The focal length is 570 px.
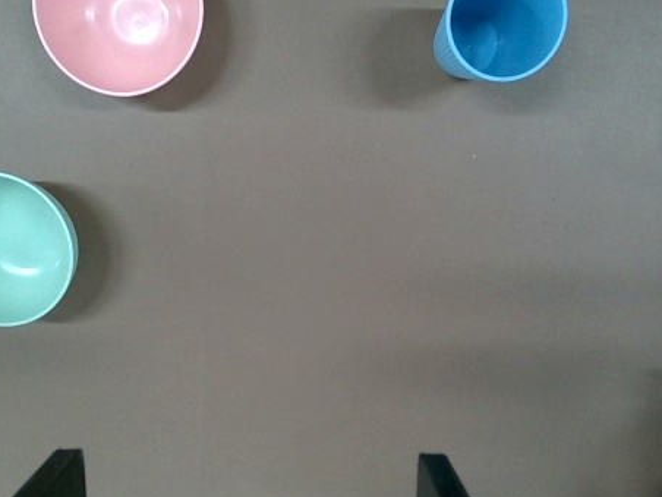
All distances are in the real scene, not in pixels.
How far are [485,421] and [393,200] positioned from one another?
0.790ft

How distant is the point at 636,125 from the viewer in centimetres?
52.2

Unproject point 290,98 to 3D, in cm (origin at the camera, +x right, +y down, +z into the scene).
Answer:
(-3.6, -13.3, 50.6)

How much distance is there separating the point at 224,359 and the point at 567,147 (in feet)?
1.228

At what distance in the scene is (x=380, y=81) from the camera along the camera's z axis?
0.506m

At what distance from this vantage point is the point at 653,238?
541 mm

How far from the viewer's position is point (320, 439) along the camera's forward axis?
0.567 metres

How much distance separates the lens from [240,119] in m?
0.507

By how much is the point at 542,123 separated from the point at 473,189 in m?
0.082

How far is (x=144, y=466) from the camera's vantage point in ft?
1.860

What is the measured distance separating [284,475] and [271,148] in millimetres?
329

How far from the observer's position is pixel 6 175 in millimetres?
458

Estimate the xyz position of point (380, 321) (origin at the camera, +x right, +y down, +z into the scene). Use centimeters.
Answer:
(4.6, 7.0, 54.6)

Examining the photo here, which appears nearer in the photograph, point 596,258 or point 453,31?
point 453,31

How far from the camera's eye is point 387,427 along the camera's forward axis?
1.862 ft

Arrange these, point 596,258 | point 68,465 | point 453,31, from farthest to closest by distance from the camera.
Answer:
1. point 596,258
2. point 453,31
3. point 68,465

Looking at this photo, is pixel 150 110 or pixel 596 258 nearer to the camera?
pixel 150 110

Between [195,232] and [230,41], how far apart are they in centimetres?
17.3

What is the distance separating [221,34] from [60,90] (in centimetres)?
15.4

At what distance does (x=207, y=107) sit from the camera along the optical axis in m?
0.504

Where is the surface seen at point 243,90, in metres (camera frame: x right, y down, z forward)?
(-0.078, -0.141, 0.502)

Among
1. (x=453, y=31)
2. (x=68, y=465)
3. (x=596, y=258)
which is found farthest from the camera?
(x=596, y=258)

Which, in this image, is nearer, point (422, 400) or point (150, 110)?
point (150, 110)
